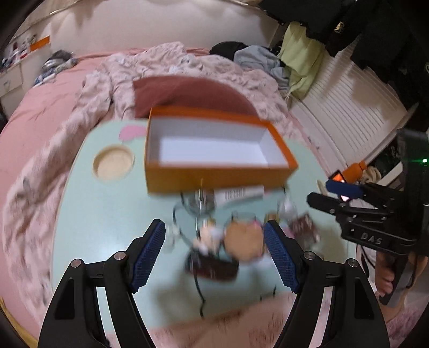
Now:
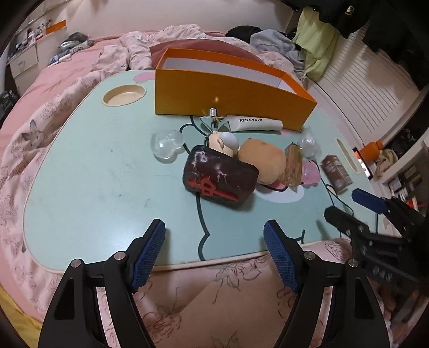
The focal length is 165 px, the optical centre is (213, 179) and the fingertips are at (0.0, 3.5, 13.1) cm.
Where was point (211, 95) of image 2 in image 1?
[198, 178]
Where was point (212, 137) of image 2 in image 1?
[203, 233]
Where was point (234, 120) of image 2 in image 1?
[220, 196]
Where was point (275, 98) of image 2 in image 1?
[258, 170]
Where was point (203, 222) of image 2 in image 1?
[201, 294]
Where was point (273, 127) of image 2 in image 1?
[256, 196]
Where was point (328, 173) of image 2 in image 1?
[301, 232]
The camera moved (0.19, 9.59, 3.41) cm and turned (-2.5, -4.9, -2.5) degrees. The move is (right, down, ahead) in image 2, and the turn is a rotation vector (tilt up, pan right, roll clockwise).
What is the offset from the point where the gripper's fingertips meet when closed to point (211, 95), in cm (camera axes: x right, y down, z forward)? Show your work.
In image 1: (198, 178)
Lens distortion: too large to triangulate
Depth ~ 19.0 cm
Right of the camera ~ -0.2 cm
Down from the camera ~ -10.7 cm
Offset = (right, down, depth) - fingertips = (-0.2, -10.7, 19.0) - (0.0, 3.5, 13.1) = (-0.2, -14.2, 5.9) cm
Between the fingers? no
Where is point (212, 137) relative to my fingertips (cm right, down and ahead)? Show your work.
In image 1: (203, 233)
Lens distortion: small
Corrected for the turn = (203, 233) rotated by (2.5, 4.9, 2.5) degrees = (215, 225)
Shift in y = 225 - 137 = 88 px
Pixels from centre = 225 - 179 = 46 px
Depth = (focal length * move down - pixels from centre * move ahead) / shift = (165 * 9.59 - 46 * 3.41) / 88 = (1582.35 - 156.86) / 88 = 1425.49 / 88 = 16.2 cm
Right of the camera = (x - centre x) * depth / focal length = (212 - 213) * 16.2 / 165 = -0.1 cm
Down from the camera = (y - centre y) * depth / focal length = (137 - 179) * 16.2 / 165 = -4.1 cm
Offset = (right, down, depth) - fingertips = (-0.1, -4.1, 16.2) - (0.0, 3.5, 13.1) = (-0.1, -7.6, 3.1) cm
Between the fingers? no
